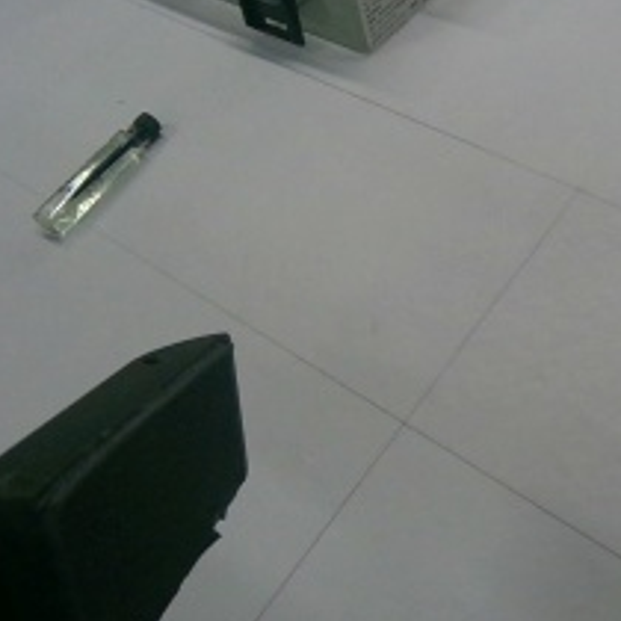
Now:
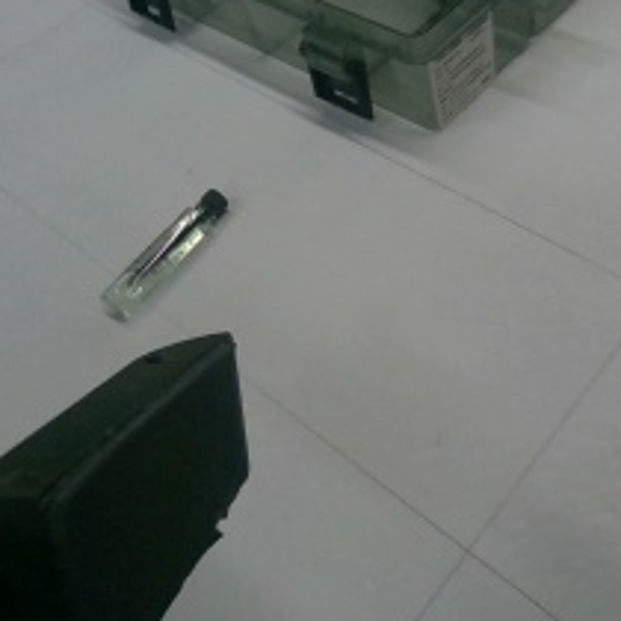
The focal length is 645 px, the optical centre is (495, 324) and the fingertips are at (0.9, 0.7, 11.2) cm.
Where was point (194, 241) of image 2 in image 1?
[128, 164]
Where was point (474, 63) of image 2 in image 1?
out of view
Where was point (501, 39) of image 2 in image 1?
out of view
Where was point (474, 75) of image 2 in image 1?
out of view
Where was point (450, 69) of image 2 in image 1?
out of view
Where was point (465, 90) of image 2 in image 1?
[393, 12]
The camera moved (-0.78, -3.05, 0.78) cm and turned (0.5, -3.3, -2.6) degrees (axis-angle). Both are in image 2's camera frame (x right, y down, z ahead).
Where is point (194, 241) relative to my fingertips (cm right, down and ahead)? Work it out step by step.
In image 1: (128, 164)
Lens distortion: small
Corrected for the turn = (128, 164) rotated by (-0.5, 3.3, 2.6) degrees = (184, 160)
Disparity in y = 160 - 241 = -81 px
Pixels from centre = 160 - 324 = -164 px
Depth = (focal length * move down - pixels from centre * move ahead) / disparity = (645 * (-3.05) - (-164) * 0.78) / (-81) = (-1967.25 - (-127.92)) / (-81) = -1839.33 / (-81) = 22.7 cm
Right of the camera = (x - centre x) * depth / focal length = (194 - 495) * 22.7 / 645 = -10.6 cm
Down from the camera = (y - centre y) * depth / focal length = (241 - 324) * 22.7 / 645 = -2.9 cm
From the fingertips = (right, down, depth) - fingertips = (-10.6, -2.9, 22.7) - (0.9, 0.7, 11.2) = (-11.5, -3.6, 11.5) cm
Would closing now pinch that exact spot? no
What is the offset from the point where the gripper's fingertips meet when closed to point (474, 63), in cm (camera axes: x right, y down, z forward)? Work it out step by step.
In image 1: out of view, so can't triangulate
Depth by eye ≈ 23.2 cm
Right of the camera = (x - centre x) * depth / focal length = (474 - 495) * 23.2 / 645 = -0.8 cm
Down from the camera = (y - centre y) * depth / focal length = (63 - 324) * 23.2 / 645 = -9.4 cm
From the fingertips = (right, down, depth) - fingertips = (-0.8, -9.4, 23.2) - (0.9, 0.7, 11.2) = (-1.7, -10.1, 12.0) cm
Would closing now pinch that exact spot? no
